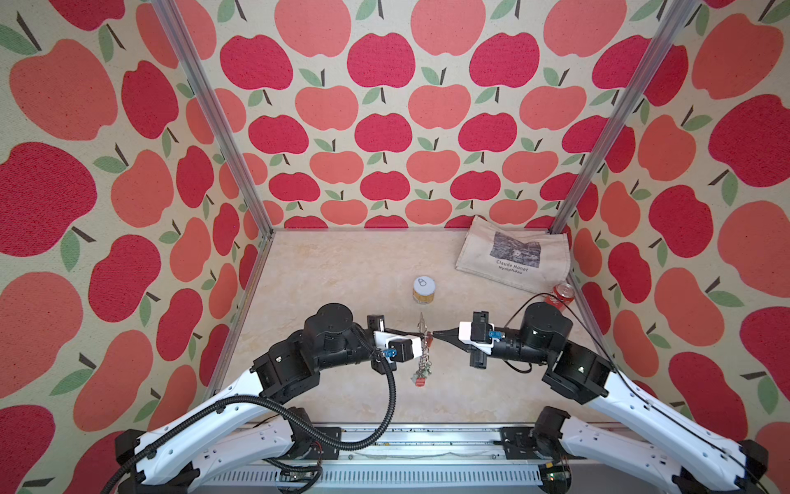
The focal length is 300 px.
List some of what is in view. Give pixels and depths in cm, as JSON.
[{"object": "beige canvas tote bag", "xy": [535, 261], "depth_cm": 101.9}, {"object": "small round tin can", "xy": [424, 287], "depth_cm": 99.5}]
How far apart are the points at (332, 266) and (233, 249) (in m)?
0.34
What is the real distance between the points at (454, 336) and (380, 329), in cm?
14.0
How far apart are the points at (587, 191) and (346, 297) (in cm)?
94.6
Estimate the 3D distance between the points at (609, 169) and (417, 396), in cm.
92.5
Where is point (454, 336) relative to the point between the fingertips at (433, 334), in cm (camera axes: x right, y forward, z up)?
3.4, -3.2, 0.3
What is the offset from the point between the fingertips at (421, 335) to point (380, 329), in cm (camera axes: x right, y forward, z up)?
-7.7, -6.2, 2.7
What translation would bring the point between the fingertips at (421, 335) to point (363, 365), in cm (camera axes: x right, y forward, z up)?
-10.8, -5.8, -3.8
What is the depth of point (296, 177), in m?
1.10
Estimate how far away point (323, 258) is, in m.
1.15
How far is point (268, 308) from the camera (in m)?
1.01
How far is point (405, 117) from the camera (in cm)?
95.2
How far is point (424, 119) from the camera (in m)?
0.95
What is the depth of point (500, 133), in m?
0.98
